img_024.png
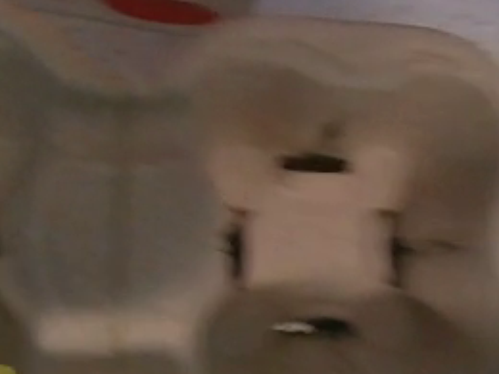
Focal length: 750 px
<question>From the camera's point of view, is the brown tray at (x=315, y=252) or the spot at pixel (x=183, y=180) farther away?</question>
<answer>the brown tray at (x=315, y=252)</answer>
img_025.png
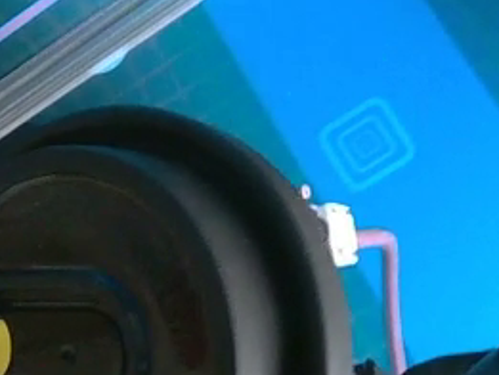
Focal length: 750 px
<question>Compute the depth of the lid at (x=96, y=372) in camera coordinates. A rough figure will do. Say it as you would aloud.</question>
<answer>one hundred twenty-five millimetres</answer>
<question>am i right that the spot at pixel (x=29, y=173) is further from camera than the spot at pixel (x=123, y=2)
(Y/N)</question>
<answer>N</answer>
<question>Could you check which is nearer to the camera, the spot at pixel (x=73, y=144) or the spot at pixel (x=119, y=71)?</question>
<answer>the spot at pixel (x=73, y=144)</answer>
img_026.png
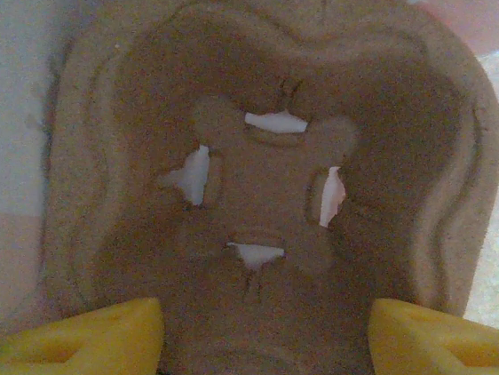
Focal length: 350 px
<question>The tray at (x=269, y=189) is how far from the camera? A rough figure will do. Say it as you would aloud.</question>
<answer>one hundred twenty-three millimetres</answer>
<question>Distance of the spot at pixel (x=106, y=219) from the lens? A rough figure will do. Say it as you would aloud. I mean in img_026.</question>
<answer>eighty-four millimetres</answer>
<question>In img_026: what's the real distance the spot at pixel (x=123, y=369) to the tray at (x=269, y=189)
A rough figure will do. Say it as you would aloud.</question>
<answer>seventy-one millimetres</answer>
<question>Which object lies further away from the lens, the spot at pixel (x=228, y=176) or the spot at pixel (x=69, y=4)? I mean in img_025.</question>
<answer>the spot at pixel (x=69, y=4)</answer>
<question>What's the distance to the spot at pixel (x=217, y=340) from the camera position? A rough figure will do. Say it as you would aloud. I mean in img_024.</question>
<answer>two hundred one millimetres</answer>
